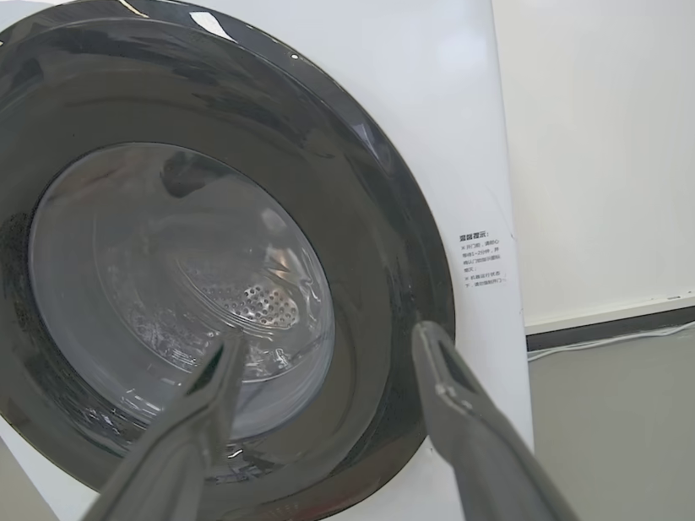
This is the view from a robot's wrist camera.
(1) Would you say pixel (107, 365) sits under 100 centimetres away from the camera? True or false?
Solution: true
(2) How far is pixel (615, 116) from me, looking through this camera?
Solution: Looks like 64.0 centimetres.
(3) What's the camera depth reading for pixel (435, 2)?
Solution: Roughly 24.4 centimetres.
